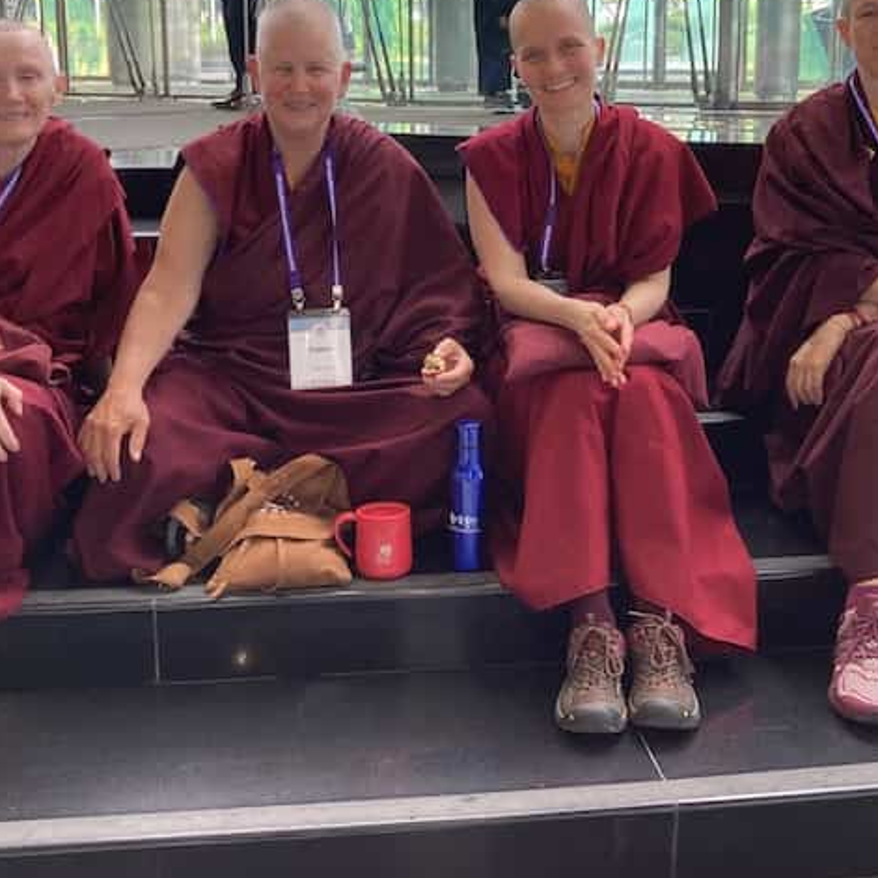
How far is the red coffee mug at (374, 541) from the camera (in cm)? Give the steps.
Endpoints: (374, 501), (374, 581)
True span ≈ 14.2 cm
Apparent span = 581 - 501 = 80 px
Focal length ≈ 1220 px
Distance = focal length · true span / apparent span = 1220 · 14.2 / 80 = 216.6 cm
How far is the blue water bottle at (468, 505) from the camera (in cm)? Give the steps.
Endpoints: (469, 420), (463, 572)
True span ≈ 27.3 cm
Apparent span = √((469 - 463)² + (572 - 420)²) = 152 px
Distance = focal length · true span / apparent span = 1220 · 27.3 / 152 = 219.1 cm
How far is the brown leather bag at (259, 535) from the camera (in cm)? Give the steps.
Endpoints: (143, 579), (350, 567)
True span ≈ 36.3 cm
Apparent span = √((350 - 143)² + (579 - 567)²) = 207 px
Distance = focal length · true span / apparent span = 1220 · 36.3 / 207 = 213.9 cm
